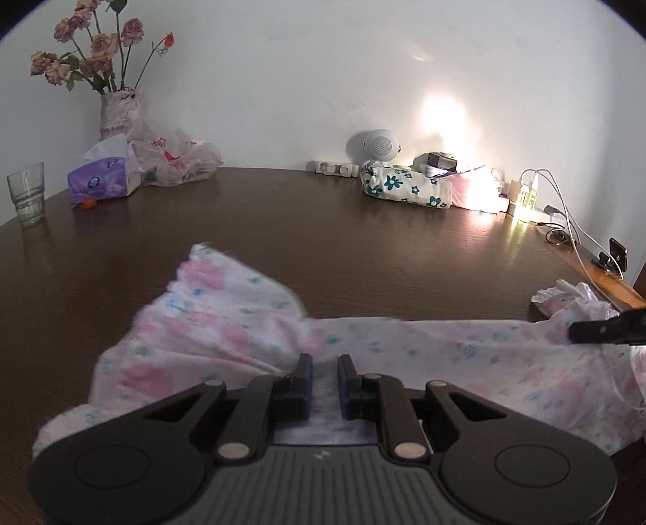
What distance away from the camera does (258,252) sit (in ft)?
0.99

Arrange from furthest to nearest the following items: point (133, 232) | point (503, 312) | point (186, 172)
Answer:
1. point (186, 172)
2. point (133, 232)
3. point (503, 312)

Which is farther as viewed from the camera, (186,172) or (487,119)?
(487,119)

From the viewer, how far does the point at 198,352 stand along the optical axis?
147mm

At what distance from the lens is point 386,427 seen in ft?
0.23

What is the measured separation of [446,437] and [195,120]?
828 millimetres

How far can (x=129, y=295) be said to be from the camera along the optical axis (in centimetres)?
21.6

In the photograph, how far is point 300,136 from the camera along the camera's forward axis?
2.195 feet

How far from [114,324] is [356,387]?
186mm

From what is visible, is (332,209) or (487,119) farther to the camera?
(487,119)

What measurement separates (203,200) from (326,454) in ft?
1.54

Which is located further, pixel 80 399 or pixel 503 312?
pixel 503 312

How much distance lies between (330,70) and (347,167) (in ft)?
0.84

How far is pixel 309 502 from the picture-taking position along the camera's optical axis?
4.5cm

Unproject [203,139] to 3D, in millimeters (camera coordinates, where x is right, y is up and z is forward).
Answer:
(-312, 401, 663)

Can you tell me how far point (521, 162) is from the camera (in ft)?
2.16

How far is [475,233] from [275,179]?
0.41 metres

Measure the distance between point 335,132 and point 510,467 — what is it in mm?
753

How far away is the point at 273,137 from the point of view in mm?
670

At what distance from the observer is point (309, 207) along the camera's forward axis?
1.460 ft

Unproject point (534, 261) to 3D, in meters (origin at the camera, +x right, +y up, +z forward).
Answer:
(0.335, 0.051, 0.388)

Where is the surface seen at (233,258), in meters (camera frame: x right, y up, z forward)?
(-0.088, 0.034, 0.284)

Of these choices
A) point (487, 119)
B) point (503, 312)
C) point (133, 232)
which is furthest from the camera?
point (487, 119)
